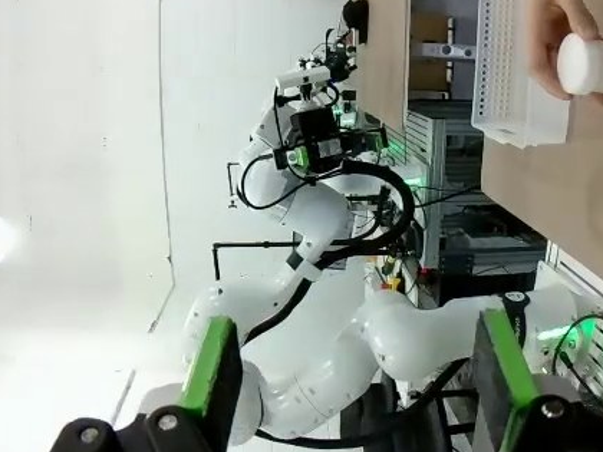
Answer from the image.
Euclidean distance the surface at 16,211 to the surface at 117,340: 1.66 m.
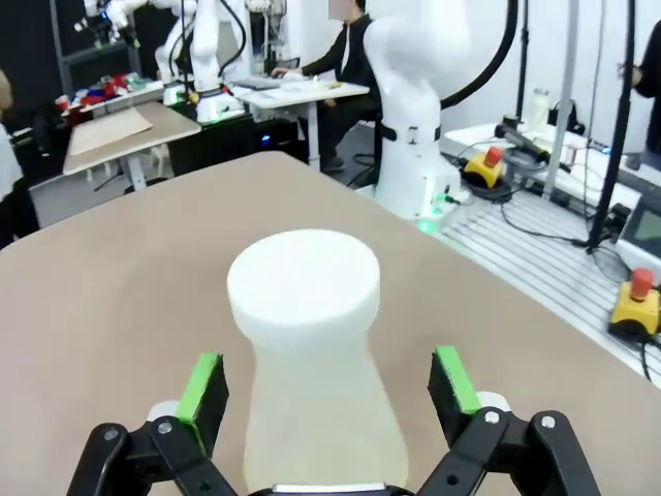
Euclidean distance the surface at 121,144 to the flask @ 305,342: 1.63 m.
